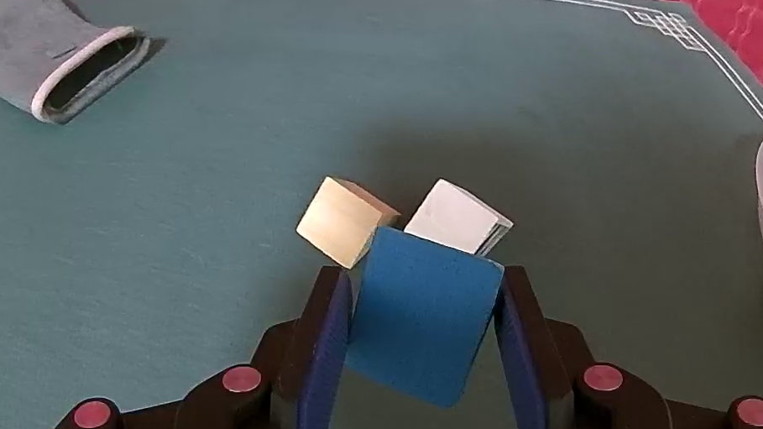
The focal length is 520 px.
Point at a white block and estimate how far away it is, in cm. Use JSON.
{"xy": [458, 222], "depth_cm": 20.5}
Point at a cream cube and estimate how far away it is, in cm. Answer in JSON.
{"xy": [344, 231], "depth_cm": 20.7}
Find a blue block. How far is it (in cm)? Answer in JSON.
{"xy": [425, 324], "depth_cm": 10.8}
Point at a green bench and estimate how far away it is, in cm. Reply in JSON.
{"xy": [4, 269], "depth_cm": 16.2}
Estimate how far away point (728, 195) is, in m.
0.288
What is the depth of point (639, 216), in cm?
26.0
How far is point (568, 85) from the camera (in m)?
0.343
